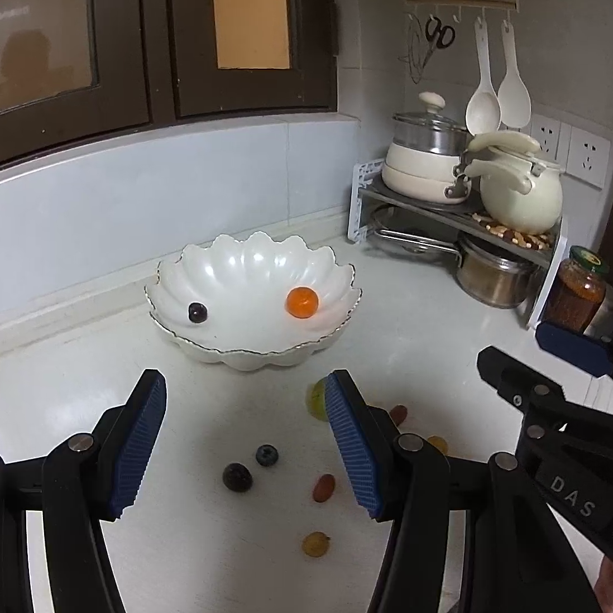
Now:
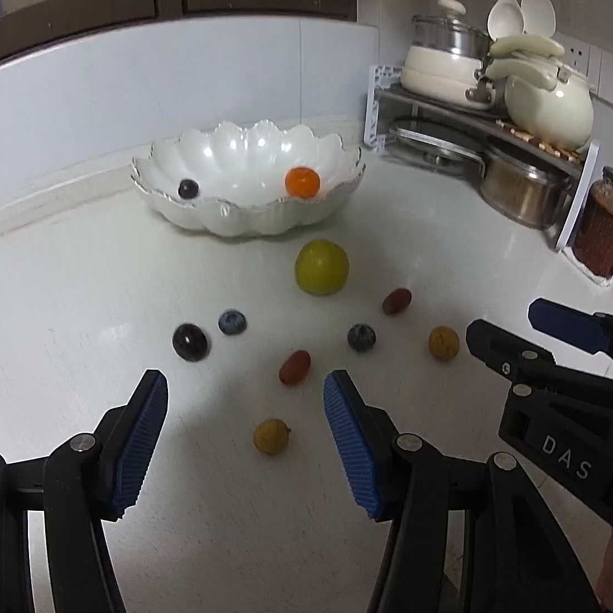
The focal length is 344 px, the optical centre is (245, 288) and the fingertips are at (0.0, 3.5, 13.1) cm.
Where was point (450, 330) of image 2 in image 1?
[441, 440]
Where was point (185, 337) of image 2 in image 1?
[233, 476]
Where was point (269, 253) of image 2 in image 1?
[281, 379]
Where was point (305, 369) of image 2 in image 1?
[331, 489]
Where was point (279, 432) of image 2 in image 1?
[322, 542]
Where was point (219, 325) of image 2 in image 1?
[255, 458]
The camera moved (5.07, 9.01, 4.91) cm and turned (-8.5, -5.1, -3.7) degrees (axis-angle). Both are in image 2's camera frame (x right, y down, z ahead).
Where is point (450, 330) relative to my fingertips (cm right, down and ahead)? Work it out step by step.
Match in image 1: (441, 440)
Lens distortion: too large to triangulate
Depth ≈ 23.7 cm
Right of the camera ≈ 16.2 cm
Down from the camera ≈ 3.3 cm
From the fingertips = (right, down, depth) − fingertips = (16.2, 3.3, 23.7) − (0.0, 3.5, 13.1) = (16.2, -0.2, 10.6) cm
Between the fingers? no
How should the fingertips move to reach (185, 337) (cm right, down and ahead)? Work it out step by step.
Match in image 1: (233, 476)
Lens distortion: too large to triangulate
Depth ≈ 24.7 cm
Right of the camera = (x − centre x) × depth / focal length = (185 − 245) × 24.7 / 344 = -4.3 cm
Down from the camera = (y − centre y) × depth / focal length = (337 − 288) × 24.7 / 344 = 3.5 cm
From the fingertips = (right, down, depth) − fingertips = (-4.3, 3.5, 24.7) − (0.0, 3.5, 13.1) = (-4.3, 0.0, 11.6) cm
Between the fingers? no
